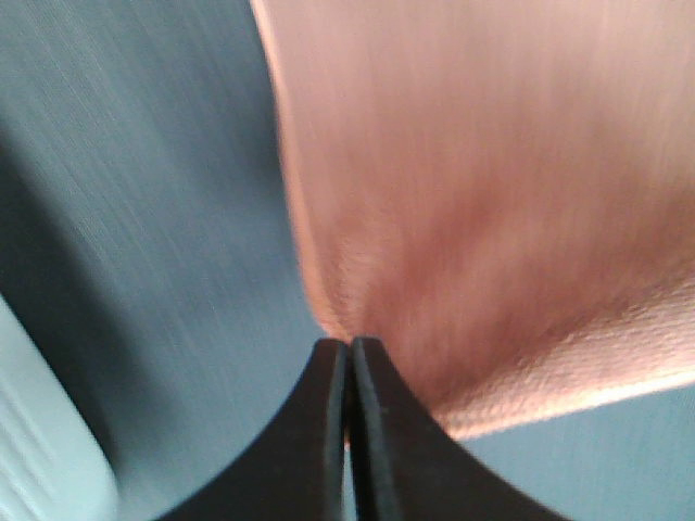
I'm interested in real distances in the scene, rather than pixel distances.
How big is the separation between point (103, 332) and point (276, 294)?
77 millimetres

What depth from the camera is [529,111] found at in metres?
0.198

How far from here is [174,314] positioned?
23.0cm

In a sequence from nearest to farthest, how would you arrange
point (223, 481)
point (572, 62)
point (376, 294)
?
point (223, 481)
point (572, 62)
point (376, 294)

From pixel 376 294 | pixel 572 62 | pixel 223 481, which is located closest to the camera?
pixel 223 481

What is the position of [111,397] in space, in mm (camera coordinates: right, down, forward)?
(-106, 73, 245)

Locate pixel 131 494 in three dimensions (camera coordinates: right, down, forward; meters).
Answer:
(-0.105, 0.127, 0.266)

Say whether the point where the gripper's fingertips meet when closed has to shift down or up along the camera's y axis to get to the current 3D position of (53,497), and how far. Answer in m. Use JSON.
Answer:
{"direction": "down", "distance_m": 0.073}

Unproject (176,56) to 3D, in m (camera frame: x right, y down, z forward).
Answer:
(-0.061, -0.065, 0.195)

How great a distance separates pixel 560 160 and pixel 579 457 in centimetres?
14.9

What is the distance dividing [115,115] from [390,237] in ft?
0.373

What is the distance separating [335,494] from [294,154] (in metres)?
0.153

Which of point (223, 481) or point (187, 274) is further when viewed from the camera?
point (187, 274)

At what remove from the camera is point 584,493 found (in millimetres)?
268

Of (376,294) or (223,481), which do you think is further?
(376,294)

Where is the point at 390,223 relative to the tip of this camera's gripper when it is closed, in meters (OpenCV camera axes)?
(0.018, -0.037, 0.090)

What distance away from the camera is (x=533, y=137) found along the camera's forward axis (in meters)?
0.201

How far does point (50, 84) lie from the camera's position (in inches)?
7.79

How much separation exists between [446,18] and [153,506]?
260 millimetres

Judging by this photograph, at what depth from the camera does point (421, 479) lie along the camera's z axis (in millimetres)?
67

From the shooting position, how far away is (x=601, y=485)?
0.266 metres

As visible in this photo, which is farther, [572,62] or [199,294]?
[199,294]

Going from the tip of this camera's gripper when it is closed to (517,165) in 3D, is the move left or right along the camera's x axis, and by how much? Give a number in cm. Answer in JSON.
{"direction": "right", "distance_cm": 6.5}

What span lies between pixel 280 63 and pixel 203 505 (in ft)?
0.525

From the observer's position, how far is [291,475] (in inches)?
2.69

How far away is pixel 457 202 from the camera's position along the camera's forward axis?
0.209m

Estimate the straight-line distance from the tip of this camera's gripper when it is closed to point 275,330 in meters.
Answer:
0.117
